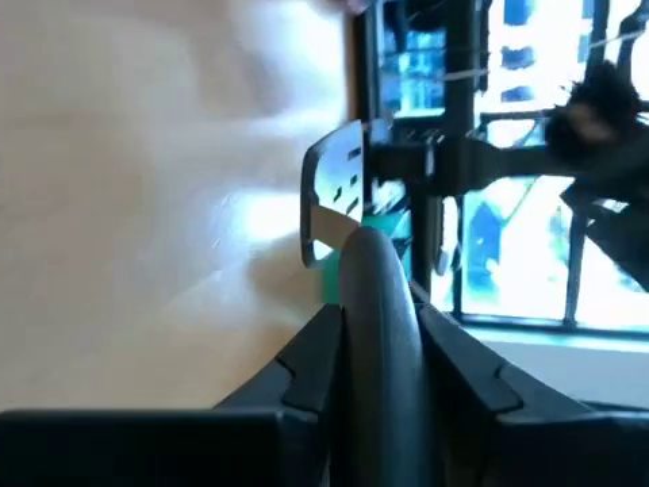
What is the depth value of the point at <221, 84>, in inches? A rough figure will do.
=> The depth is 11 inches.
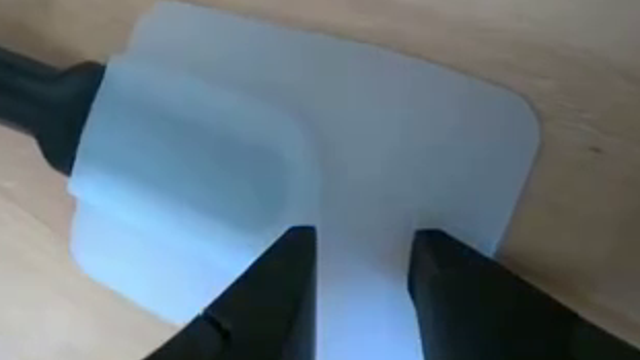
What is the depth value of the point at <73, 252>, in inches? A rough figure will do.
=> The depth is 5 inches.
